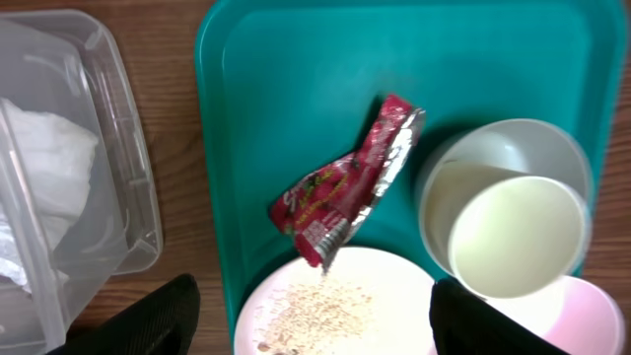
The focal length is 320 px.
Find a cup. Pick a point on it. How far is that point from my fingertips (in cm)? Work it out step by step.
Where the fingertips would meet: pixel (313, 291), depth ≈ 9.5 cm
Cup: pixel (507, 216), depth ≈ 18.1 cm
Forward = object depth − fingertip depth = 18.1 − 9.5 = 8.6 cm
Right of the fingertips ≈ 10.9 cm
Down from the fingertips ≈ -1.2 cm
Total distance = √(forward² + right² + down²) = √(8.6² + 10.9² + (-1.2)²) = 13.9 cm
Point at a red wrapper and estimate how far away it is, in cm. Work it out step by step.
Position in the image: (318, 212)
Edge pixels: (294, 241), (423, 112)
Span in the image = √((423 − 294)² + (241 − 112)²) = 182 px
Real span ≈ 13.2 cm
Distance from the camera = focal length × real span ÷ span in the image = 320 × 13.2 ÷ 182 = 23.2 cm
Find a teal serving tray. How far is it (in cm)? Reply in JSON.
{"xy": [489, 60], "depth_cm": 23.9}
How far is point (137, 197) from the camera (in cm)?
24.5
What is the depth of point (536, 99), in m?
0.25
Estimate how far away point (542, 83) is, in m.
0.24
